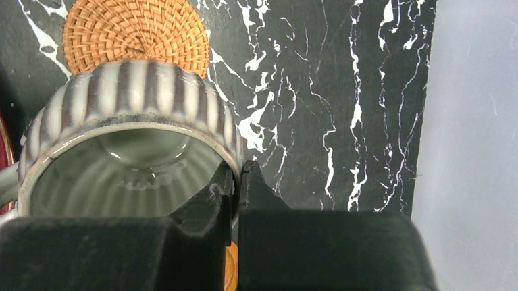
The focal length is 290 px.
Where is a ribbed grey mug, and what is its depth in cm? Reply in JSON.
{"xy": [128, 146], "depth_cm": 15.6}
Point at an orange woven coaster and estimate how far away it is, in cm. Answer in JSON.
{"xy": [132, 20], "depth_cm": 20.4}
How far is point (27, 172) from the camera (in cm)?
10.1
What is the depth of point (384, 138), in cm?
35.2
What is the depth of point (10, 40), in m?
0.183
